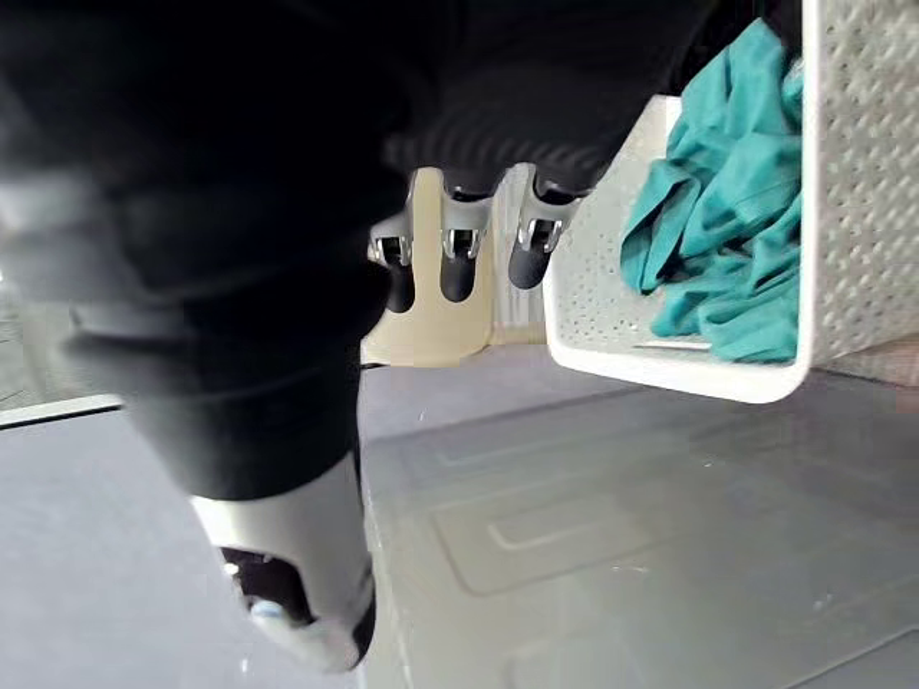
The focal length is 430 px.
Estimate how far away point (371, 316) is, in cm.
5.8
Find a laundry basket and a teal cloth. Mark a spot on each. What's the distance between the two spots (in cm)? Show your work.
Laundry basket: at (859, 226), depth ≈ 20.6 cm
Teal cloth: at (712, 233), depth ≈ 31.4 cm
Difference in the image plane ≈ 2.8 cm
Depth difference = 31.4 - 20.6 = 10.8 cm
Total distance = sqrt(difference in the image plane^2 + depth difference^2) = sqrt(2.8^2 + 10.8^2) = 11.2 cm
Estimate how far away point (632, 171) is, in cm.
41.1
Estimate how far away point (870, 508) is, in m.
0.359
